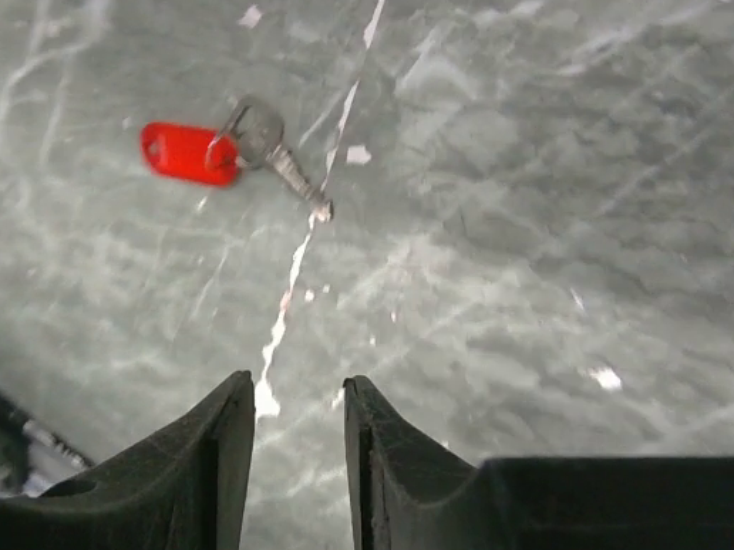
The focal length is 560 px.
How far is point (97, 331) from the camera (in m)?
0.301
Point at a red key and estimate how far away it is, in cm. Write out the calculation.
Pixel: (175, 149)
Endpoints: (185, 179), (194, 127)
Size in pixels = √((194 − 185)² + (179 − 127)²) = 53 px
Actual size ≈ 2.0 cm
Distance = focal length × actual size ÷ size in pixels = 560 × 2.0 ÷ 53 = 21.1 cm
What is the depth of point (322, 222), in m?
0.209
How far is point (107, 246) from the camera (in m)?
0.269
